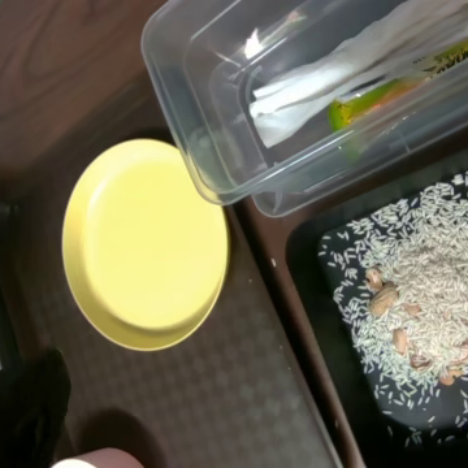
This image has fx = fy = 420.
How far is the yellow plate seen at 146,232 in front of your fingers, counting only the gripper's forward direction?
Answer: 27.8 centimetres.
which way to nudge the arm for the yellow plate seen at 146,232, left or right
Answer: Left.
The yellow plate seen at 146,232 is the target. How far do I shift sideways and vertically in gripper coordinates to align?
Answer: Left 11.5 centimetres and down 8.9 centimetres.
